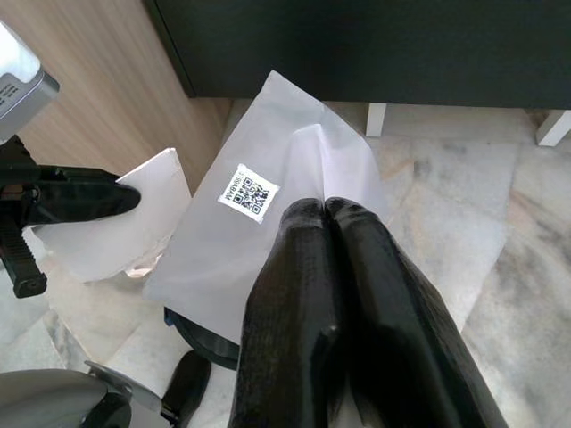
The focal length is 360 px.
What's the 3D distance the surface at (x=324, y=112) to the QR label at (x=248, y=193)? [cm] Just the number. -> 4.9
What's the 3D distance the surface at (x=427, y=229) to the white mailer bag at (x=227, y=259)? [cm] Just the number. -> 75.3
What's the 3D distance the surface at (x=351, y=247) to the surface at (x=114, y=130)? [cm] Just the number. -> 62.6
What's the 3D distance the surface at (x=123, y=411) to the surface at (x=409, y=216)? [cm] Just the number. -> 65.4
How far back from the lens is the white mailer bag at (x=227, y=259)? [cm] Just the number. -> 11.6
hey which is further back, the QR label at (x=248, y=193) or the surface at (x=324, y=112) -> surface at (x=324, y=112)
